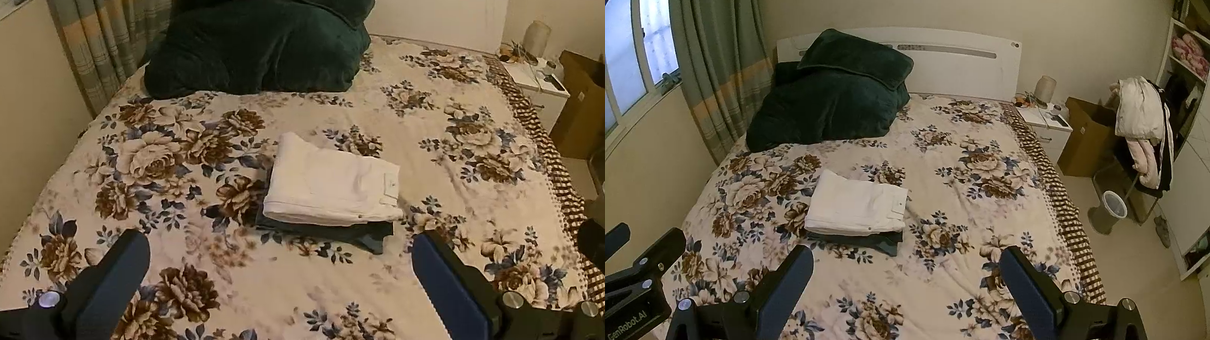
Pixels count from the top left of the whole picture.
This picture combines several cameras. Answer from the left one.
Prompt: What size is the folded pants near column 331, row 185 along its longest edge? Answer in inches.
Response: 11.5

